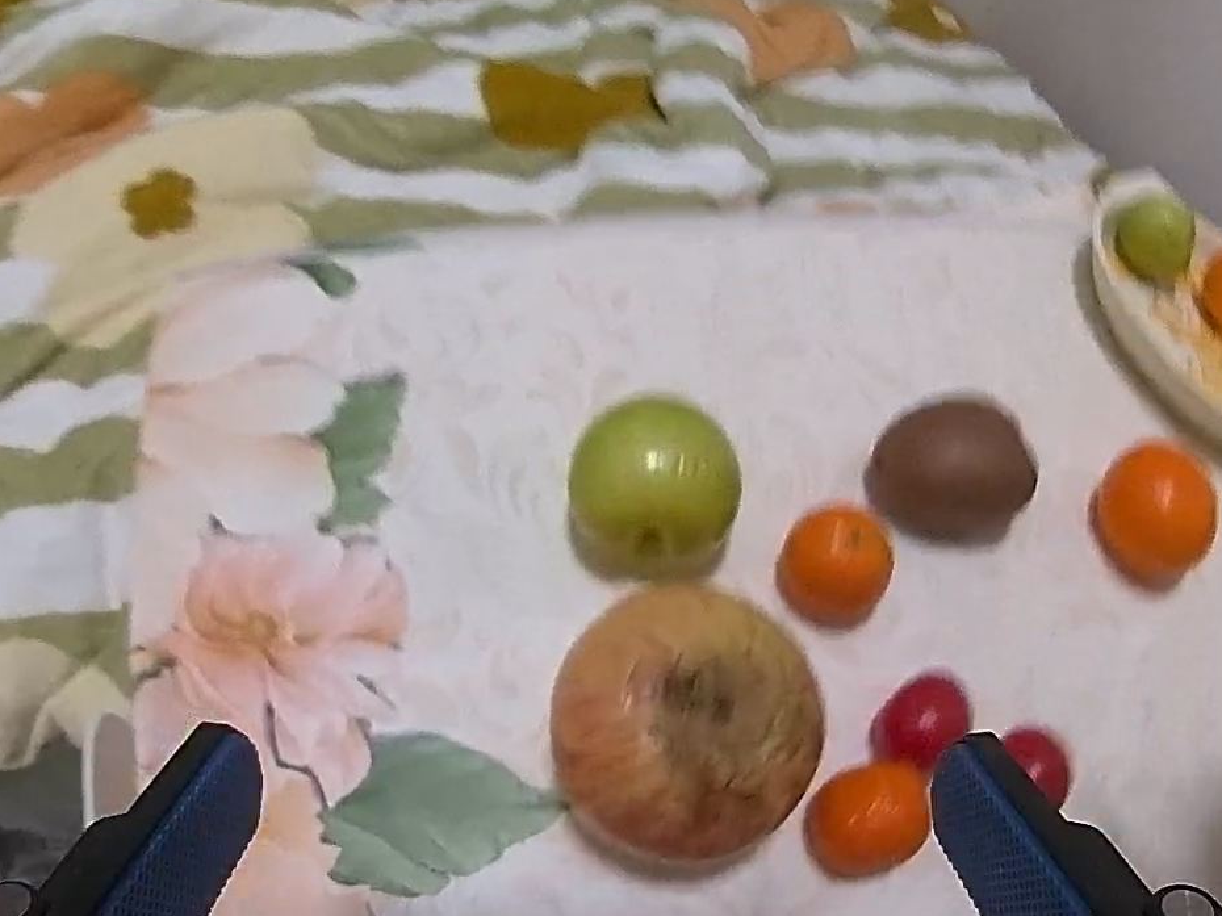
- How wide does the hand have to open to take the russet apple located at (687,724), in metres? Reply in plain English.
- From the image, the width of the russet apple located at (687,724) is estimated at 0.070 metres.
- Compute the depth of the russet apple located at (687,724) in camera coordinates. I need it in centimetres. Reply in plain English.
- The russet apple located at (687,724) sits 18.0 centimetres from the camera.
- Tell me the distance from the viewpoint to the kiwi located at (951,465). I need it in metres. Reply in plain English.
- Looking through the camera, the kiwi located at (951,465) is about 0.264 metres away.
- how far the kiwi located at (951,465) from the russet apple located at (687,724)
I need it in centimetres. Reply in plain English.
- A string stretched from the kiwi located at (951,465) to the russet apple located at (687,724) would measure 14.7 centimetres.
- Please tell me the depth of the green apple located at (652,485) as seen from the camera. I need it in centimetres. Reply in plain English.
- From the lens, the green apple located at (652,485) is about 23.3 centimetres away.
